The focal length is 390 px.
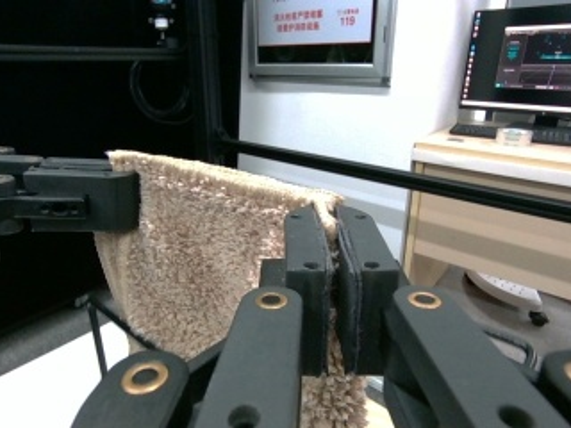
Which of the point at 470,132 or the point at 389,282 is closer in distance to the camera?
the point at 389,282

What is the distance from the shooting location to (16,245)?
136.8 centimetres

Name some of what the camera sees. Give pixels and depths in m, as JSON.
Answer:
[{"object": "towel", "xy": [200, 248], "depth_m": 0.155}]

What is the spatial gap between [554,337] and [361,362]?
1.734 metres

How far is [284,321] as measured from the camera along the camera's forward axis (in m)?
0.063

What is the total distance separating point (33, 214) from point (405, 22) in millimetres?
1265

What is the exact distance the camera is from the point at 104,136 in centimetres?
134.2

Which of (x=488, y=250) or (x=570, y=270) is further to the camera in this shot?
(x=488, y=250)

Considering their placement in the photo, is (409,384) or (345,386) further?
(345,386)

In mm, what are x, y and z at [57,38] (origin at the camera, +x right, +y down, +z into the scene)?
(-679, -525, 1160)

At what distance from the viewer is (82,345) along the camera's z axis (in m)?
0.553

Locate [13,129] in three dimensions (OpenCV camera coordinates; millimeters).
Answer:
(-794, -248, 1136)

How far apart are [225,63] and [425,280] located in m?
1.190

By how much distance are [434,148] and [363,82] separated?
12.87 inches

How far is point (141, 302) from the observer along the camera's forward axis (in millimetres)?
176

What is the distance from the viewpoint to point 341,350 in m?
0.085

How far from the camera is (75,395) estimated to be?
0.474m

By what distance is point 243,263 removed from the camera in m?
0.142
